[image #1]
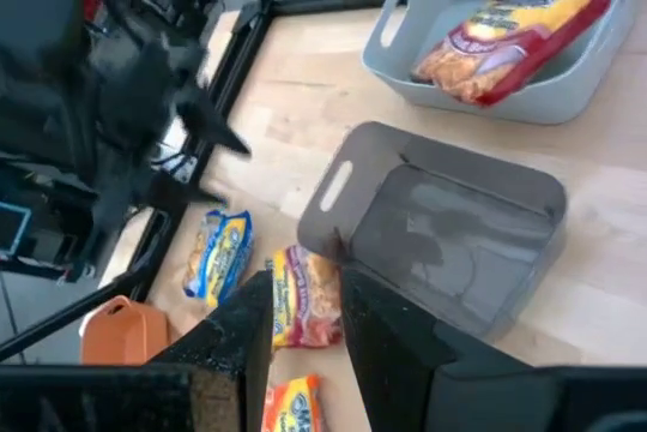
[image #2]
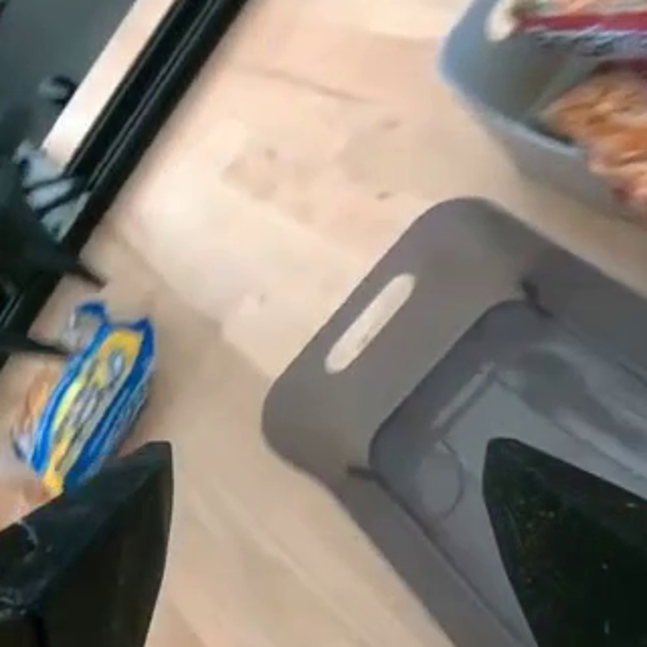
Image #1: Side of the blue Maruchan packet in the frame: left.
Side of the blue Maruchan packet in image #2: left.
